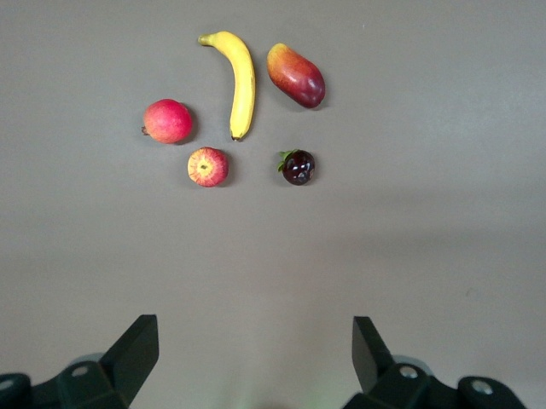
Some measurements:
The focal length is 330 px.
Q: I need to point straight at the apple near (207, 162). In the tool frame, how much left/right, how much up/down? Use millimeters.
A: Aligning the claw with the apple near (207, 162) in gripper coordinates takes 105 millimeters left and 105 millimeters up.
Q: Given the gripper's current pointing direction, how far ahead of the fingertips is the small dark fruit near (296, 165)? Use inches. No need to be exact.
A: The small dark fruit near (296, 165) is 16 inches ahead.
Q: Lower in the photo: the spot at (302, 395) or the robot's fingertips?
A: In the photo, the spot at (302, 395) appears lower than the robot's fingertips.
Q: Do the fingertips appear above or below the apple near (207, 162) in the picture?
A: The fingertips appear below the apple near (207, 162) in the picture.
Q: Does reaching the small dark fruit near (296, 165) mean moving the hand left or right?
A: Right, that's it.
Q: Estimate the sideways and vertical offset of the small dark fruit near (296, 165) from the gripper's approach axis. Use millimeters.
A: The sideways and vertical offset from the gripper's axis to the small dark fruit near (296, 165) is 45 millimeters right and 99 millimeters up.
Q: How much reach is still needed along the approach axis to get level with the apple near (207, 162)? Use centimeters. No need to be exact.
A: Something like 40 centimeters.
